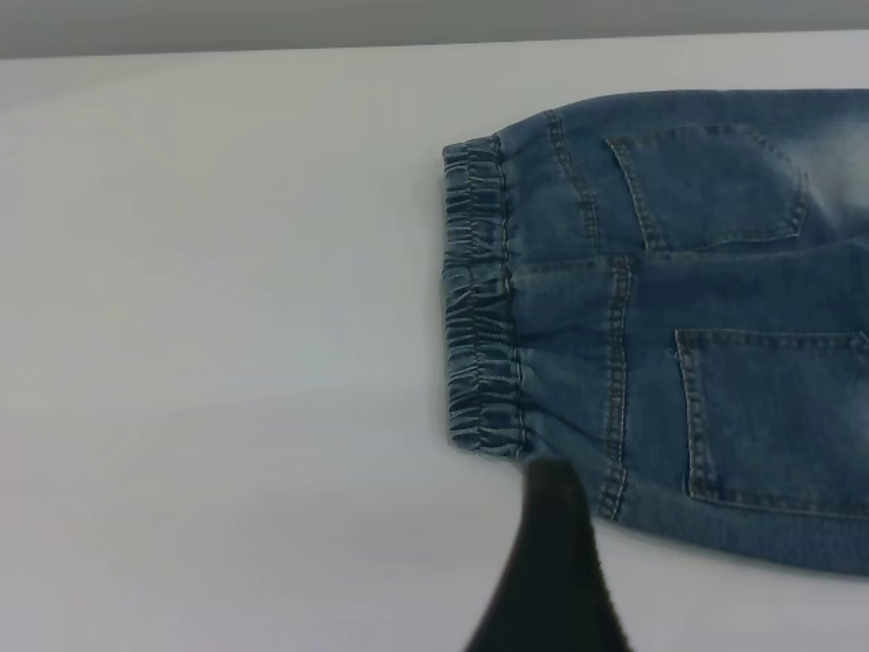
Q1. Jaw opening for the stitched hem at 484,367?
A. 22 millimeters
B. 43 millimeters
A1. B

